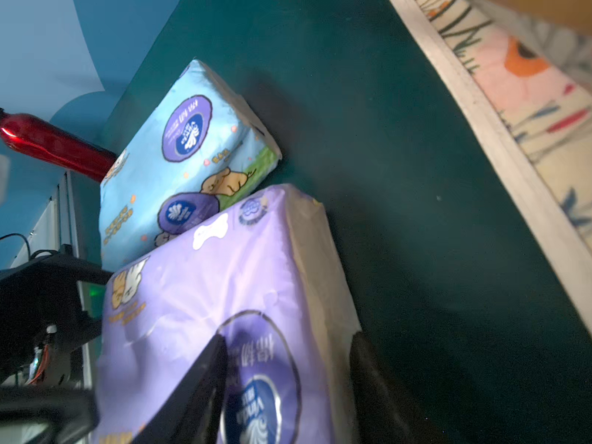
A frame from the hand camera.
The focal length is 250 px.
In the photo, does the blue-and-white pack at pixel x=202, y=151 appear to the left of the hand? Yep
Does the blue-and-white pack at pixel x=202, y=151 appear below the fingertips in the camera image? Nope.
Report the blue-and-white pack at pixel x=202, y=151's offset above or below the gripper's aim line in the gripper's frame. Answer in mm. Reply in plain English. For the arm to point straight at the blue-and-white pack at pixel x=202, y=151, its up/down shift in the gripper's frame is 52 millimetres up.
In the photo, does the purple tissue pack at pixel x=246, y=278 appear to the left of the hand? Yep
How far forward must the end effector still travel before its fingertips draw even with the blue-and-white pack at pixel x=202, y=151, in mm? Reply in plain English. The gripper's remaining advance to be level with the blue-and-white pack at pixel x=202, y=151 is 89 millimetres.
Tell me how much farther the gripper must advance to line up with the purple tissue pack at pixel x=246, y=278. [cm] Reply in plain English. For the fingertips to be even with the purple tissue pack at pixel x=246, y=278, the arm must advance 1.1 centimetres.
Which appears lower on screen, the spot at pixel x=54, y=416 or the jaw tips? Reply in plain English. In the 2D image, the spot at pixel x=54, y=416 appears lower than the jaw tips.
